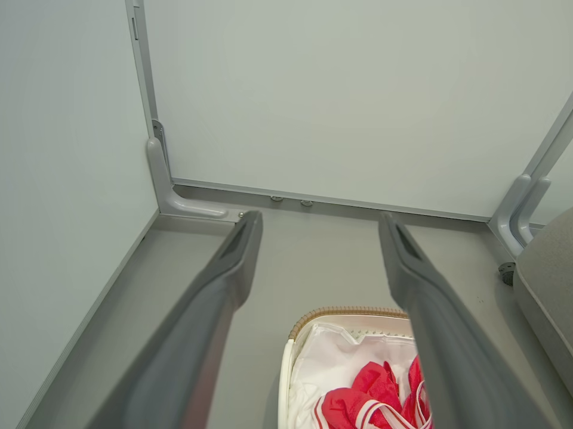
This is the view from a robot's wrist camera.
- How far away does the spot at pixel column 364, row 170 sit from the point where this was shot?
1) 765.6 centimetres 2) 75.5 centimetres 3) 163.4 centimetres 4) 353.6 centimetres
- 2
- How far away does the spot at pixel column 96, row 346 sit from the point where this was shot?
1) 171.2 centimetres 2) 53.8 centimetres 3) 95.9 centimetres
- 2
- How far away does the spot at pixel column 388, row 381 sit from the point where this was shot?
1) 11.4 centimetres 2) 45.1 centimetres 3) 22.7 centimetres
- 2
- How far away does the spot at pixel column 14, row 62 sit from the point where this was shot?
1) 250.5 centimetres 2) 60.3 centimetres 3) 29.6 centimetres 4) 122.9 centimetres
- 3
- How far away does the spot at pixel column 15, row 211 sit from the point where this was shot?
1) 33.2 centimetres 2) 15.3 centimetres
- 1
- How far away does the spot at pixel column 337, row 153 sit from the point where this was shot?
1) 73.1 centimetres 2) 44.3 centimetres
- 1
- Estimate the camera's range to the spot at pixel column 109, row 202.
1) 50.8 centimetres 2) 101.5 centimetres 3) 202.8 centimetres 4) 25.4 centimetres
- 1
